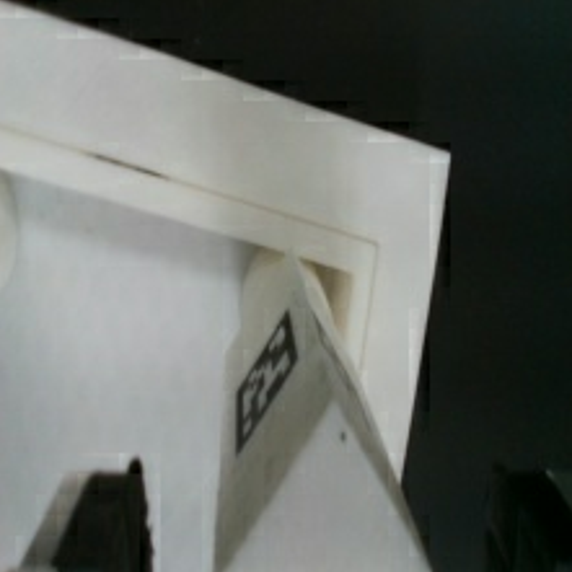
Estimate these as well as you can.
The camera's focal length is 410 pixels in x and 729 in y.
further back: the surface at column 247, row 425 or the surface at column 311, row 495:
the surface at column 247, row 425
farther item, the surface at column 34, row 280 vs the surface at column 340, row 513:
the surface at column 34, row 280
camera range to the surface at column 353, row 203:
5.4in
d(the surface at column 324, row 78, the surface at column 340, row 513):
4.2in
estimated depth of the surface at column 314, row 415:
3.0in
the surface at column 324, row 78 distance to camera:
6.2in
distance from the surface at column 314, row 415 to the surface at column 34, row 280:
5.1in
